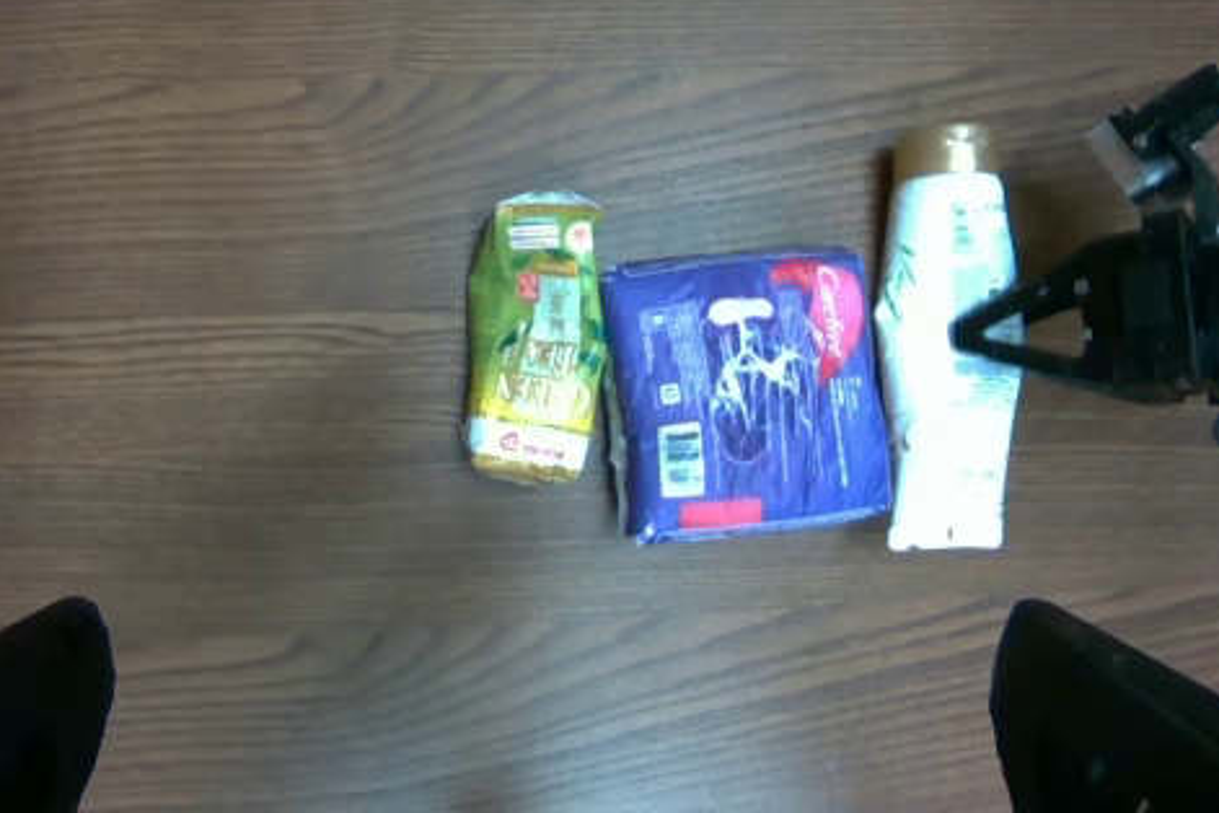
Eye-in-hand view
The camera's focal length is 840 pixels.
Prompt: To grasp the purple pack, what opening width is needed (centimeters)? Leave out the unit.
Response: 12.0

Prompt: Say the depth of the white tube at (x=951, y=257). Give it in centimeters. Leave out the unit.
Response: 40.8

